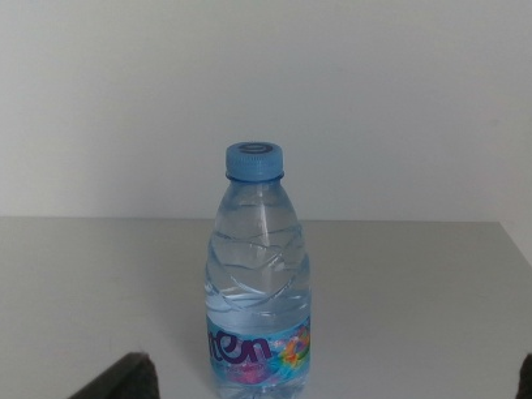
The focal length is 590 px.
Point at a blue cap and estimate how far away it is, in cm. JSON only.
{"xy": [252, 157], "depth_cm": 32.0}
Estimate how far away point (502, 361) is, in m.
0.432
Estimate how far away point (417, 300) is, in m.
0.509
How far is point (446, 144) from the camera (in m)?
0.626
